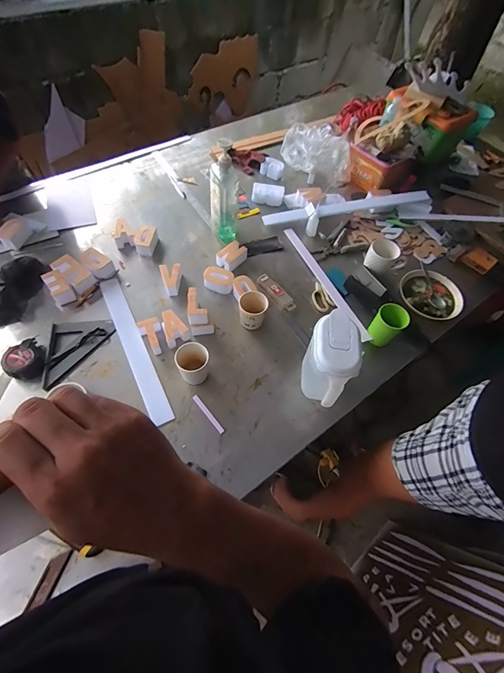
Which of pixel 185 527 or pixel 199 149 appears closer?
pixel 185 527

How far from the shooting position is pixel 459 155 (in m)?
1.39

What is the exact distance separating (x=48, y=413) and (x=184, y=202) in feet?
3.42

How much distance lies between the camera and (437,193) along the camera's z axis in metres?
1.22

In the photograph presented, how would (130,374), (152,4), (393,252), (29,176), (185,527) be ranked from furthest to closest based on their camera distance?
(152,4) → (29,176) → (393,252) → (130,374) → (185,527)

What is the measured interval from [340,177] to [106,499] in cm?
126.6

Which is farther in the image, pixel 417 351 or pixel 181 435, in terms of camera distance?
pixel 417 351

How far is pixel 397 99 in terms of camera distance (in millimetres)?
1211

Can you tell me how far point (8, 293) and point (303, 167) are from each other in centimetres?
105.0

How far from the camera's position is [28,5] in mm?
1266

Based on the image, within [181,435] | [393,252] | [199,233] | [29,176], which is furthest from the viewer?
[29,176]

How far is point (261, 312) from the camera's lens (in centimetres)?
78.9

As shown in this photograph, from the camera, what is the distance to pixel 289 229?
105.8 centimetres

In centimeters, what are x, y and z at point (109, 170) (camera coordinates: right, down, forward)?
(-52.3, -60.8, 117.3)

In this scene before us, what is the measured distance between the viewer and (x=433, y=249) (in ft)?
3.54

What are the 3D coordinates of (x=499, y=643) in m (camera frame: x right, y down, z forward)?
(0.579, 0.717, 0.748)

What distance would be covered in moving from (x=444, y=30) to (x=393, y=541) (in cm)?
277.9

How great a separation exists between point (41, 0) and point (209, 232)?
1.25 metres

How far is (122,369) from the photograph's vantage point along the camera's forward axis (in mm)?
784

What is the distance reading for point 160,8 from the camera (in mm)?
1477

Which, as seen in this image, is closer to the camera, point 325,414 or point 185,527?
point 185,527

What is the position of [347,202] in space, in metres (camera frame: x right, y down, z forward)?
(0.337, -0.475, 1.131)

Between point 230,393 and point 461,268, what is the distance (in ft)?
2.81
